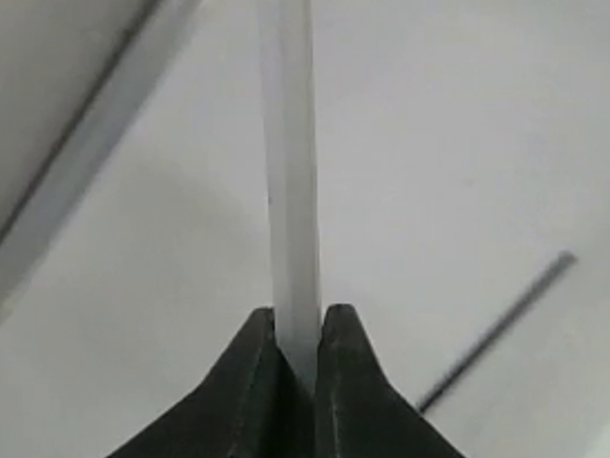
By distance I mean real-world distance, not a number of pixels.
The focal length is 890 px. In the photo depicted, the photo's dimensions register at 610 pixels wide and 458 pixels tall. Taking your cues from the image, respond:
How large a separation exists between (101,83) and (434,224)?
368mm

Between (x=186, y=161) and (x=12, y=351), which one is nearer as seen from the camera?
(x=186, y=161)

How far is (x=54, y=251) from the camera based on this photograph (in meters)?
0.603

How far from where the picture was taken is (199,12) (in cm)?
60.3

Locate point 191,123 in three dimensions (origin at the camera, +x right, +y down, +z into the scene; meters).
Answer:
(-0.072, -0.067, 0.568)

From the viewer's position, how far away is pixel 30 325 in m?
0.593

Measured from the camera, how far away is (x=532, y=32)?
0.444 meters

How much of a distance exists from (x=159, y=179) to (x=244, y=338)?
1.480ft

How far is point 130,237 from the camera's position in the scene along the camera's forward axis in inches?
22.23

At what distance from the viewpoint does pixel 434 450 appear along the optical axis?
0.086 m

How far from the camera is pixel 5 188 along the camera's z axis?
28.69 inches

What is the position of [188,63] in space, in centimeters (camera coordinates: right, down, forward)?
(-7.6, -11.0, 58.6)

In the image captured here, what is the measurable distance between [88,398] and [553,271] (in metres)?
0.294

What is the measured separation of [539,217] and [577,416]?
0.095 meters

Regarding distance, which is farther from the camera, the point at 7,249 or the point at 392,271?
the point at 7,249

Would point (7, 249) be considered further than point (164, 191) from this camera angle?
Yes

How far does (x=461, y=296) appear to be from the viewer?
421 mm
